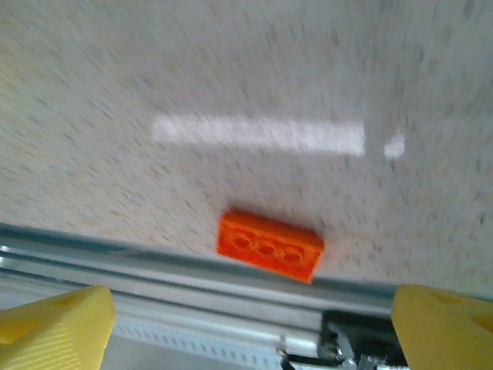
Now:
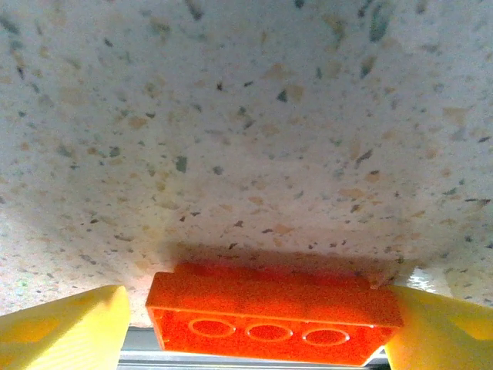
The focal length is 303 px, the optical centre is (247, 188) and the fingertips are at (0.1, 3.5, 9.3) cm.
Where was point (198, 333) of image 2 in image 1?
[235, 246]
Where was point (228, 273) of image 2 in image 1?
[251, 215]
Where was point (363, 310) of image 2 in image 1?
[308, 241]
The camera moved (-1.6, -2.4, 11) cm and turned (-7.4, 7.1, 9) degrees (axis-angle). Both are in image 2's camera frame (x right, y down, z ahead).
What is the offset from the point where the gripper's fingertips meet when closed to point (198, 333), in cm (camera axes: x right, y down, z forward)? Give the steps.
Match in image 1: (235, 246)
Lens distortion: small
Corrected for the turn = (235, 246) rotated by (7.4, -7.1, -9) degrees = (204, 211)
Parallax in y = 211 − 333 = -122 px
Pixels from centre = 211 − 188 = 23 px
Depth = (focal length × move down − pixels from centre × move ahead) / parallax = (303 × (-2.4) − 23 × 11) / (-122) = (-727.2 − 253) / (-122) = -980.2 / (-122) = 8.0 cm
Right of the camera = (x − centre x) × depth / focal length = (198 − 247) × 8.0 / 303 = -1.3 cm
Down from the camera = (y − centre y) × depth / focal length = (333 − 188) × 8.0 / 303 = 3.8 cm
From the fingertips = (right, down, depth) − fingertips = (-1.3, 3.8, 8.0) − (0.1, 3.5, 9.3) = (-1.4, 0.3, -1.3) cm
Between the fingers? yes
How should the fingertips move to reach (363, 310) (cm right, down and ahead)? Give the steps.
Match in image 1: (308, 241)
Lens distortion: small
Corrected for the turn = (308, 241) rotated by (7.4, -7.1, -9) degrees = (274, 194)
Parallax in y = 194 − 310 = -116 px
Pixels from centre = 194 − 188 = 6 px
Depth = (focal length × move down − pixels from centre × move ahead) / parallax = (303 × (-2.4) − 6 × 11) / (-116) = (-727.2 − 66) / (-116) = -793.2 / (-116) = 6.8 cm
Right of the camera = (x − centre x) × depth / focal length = (363 − 247) × 6.8 / 303 = 2.6 cm
Down from the camera = (y − centre y) × depth / focal length = (310 − 188) × 6.8 / 303 = 2.7 cm
From the fingertips = (right, down, depth) − fingertips = (2.6, 2.7, 6.8) − (0.1, 3.5, 9.3) = (2.5, -0.8, -2.5) cm
Between the fingers? maybe
